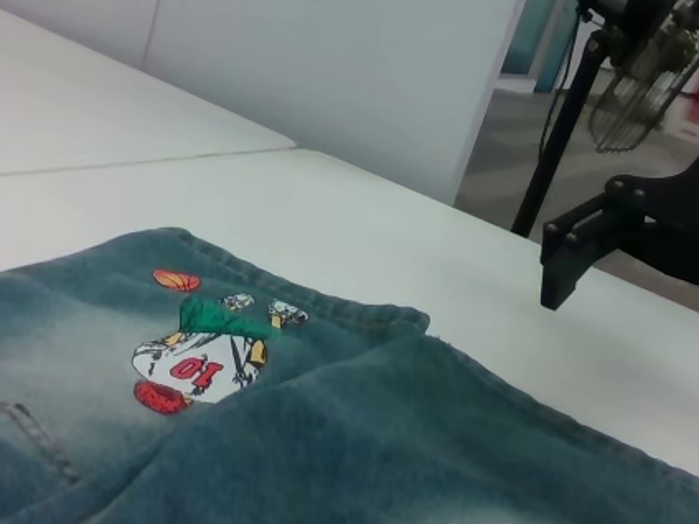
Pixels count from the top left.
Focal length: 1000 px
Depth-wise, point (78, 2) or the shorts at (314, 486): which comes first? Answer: The shorts at (314, 486).
